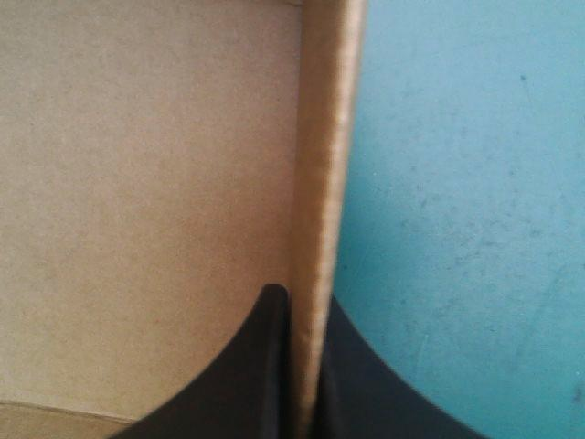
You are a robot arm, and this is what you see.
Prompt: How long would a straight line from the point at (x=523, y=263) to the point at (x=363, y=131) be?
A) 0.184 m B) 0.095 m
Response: B

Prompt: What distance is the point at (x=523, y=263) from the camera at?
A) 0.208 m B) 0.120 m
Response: A

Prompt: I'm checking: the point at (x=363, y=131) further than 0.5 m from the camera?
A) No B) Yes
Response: A

